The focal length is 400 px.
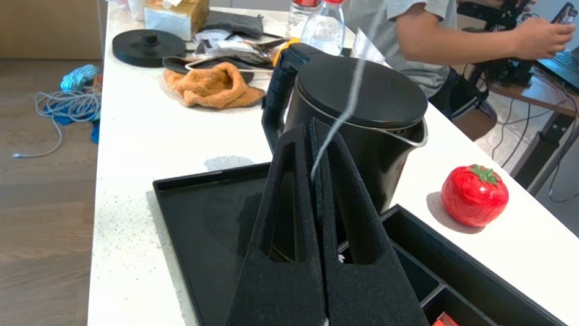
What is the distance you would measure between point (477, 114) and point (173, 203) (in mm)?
1204

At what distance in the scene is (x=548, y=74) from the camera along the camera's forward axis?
115.5cm

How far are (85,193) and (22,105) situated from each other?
32.17 inches

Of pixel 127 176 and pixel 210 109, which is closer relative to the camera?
pixel 127 176

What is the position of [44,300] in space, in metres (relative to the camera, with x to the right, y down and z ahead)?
(-0.761, 0.426, 1.204)

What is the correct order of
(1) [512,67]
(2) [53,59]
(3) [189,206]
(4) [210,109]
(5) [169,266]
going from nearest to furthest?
(5) [169,266]
(3) [189,206]
(4) [210,109]
(1) [512,67]
(2) [53,59]

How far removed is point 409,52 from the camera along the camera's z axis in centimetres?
100.4

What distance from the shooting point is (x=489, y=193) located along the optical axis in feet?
1.570

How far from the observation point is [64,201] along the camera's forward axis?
60.00 inches

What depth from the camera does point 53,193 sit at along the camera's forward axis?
155.1 cm

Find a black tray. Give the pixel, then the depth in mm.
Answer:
(200, 218), 455 mm

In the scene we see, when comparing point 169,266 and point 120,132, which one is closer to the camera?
point 169,266

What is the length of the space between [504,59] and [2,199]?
178.9cm

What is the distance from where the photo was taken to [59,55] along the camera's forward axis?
233.1 cm

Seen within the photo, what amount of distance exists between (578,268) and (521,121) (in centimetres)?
126.8

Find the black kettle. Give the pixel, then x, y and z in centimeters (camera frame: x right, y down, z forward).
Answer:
[368,113], at (6.3, -4.0, 32.1)

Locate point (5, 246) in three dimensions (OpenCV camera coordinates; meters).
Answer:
(-0.983, 0.289, 1.332)

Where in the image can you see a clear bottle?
(325, 21)

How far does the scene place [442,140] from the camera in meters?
0.669

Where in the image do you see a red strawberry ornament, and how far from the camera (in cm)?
(474, 196), 48.0 cm

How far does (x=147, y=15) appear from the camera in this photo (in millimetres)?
806
